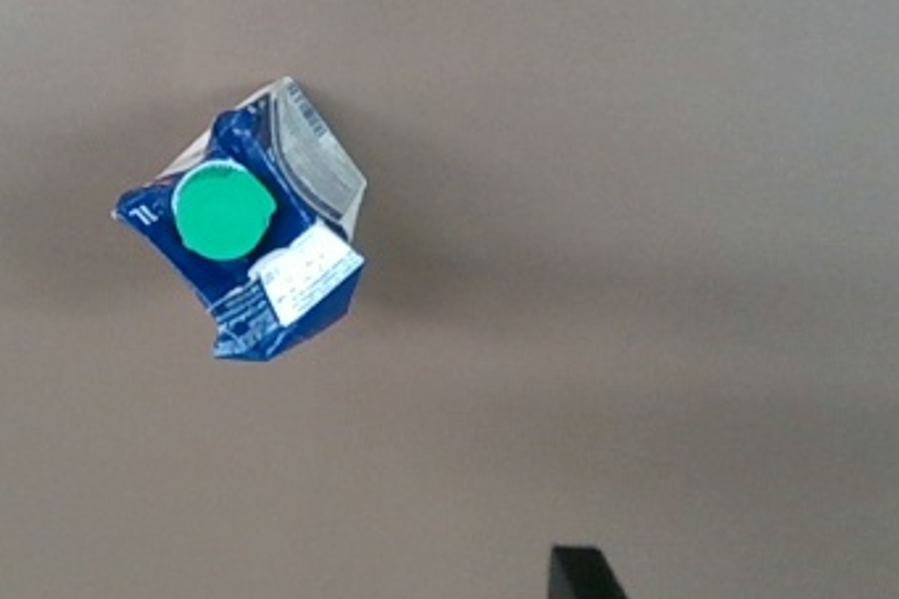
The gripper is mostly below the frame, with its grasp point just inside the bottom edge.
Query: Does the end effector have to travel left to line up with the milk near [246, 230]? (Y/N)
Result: Y
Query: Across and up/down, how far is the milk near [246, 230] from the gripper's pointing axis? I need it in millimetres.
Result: Left 15 millimetres / up 27 millimetres
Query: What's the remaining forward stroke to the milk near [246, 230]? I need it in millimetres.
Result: Around 194 millimetres
